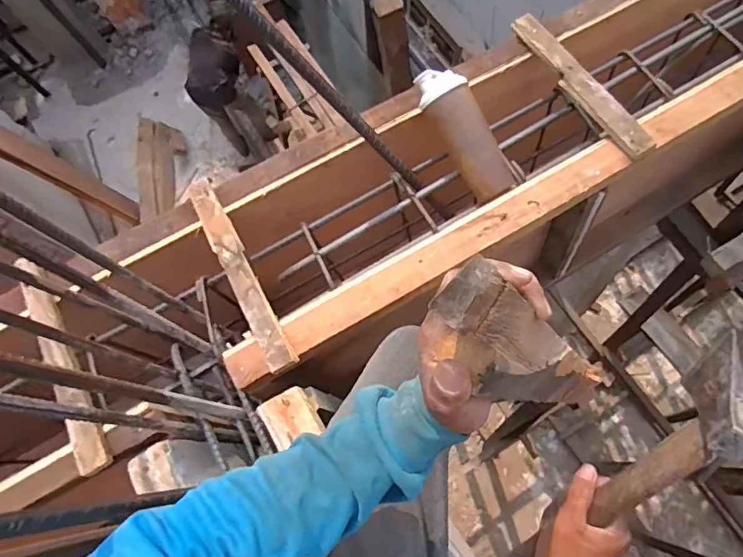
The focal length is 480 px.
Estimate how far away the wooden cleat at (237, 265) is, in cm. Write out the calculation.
Edge pixels: (195, 182), (287, 370)
Actual span ≈ 29.7 cm
Span in the image = √((287 - 195)² + (370 - 182)²) = 209 px
Depth = focal length × actual span / span in the image = 480 × 29.7 / 209 = 68.2 cm
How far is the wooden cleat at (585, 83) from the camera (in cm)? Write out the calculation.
Edge pixels: (515, 20), (645, 154)
Actual span ≈ 30.6 cm
Span in the image = √((645 - 515)² + (154 - 20)²) = 187 px
Depth = focal length × actual span / span in the image = 480 × 30.6 / 187 = 78.5 cm
